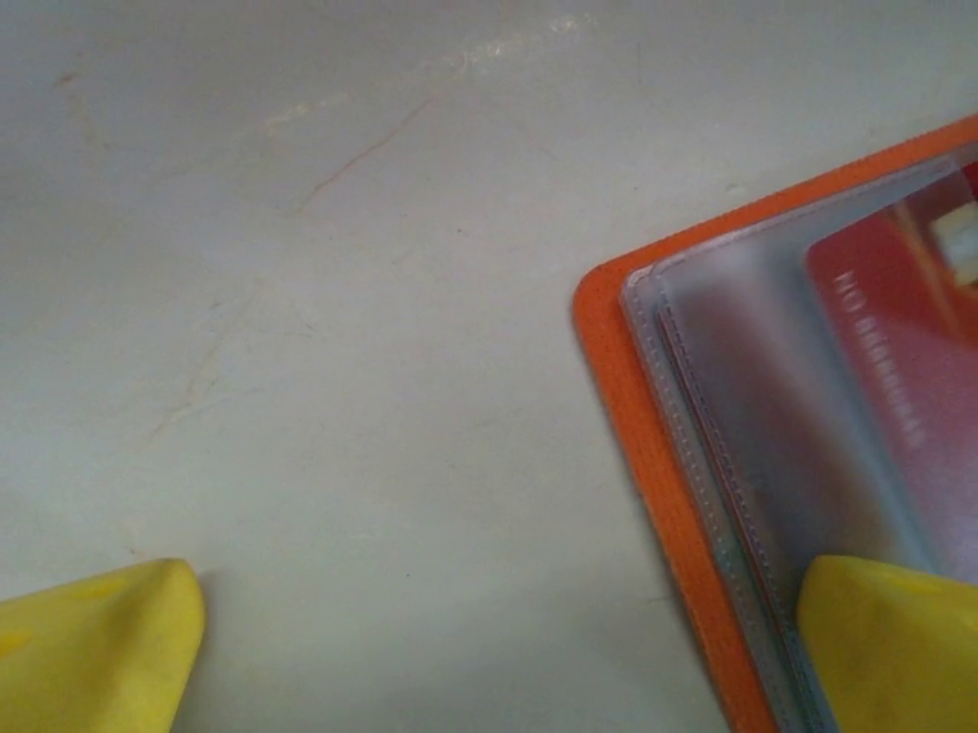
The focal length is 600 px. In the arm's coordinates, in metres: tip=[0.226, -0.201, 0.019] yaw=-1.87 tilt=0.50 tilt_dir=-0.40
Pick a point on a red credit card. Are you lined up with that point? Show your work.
Red credit card: pixel (894, 281)
Where the gripper would land: (498, 579)
Offset right in the picture ≈ 0.066 m
Offset up in the picture ≈ 0.048 m
Picture right, in the arm's axes = (cos(yaw), sin(yaw)) = (cos(-1.87), sin(-1.87)) = (-0.295, -0.956)
Picture up, in the arm's axes = (-sin(yaw), cos(yaw)) = (0.956, -0.295)
Move = offset right × picture right + offset up × picture up = 0.066 × (-0.295, -0.956) + 0.048 × (0.956, -0.295) = (0.026, -0.077) m
Target = tip + move = (0.226, -0.201) + (0.026, -0.077) = (0.252, -0.278) m
Length of the move = √(0.026² + (-0.077)²) = 0.081 m
Lined up (within 0.02 m)? 0.081 ≥ 0.02, so no
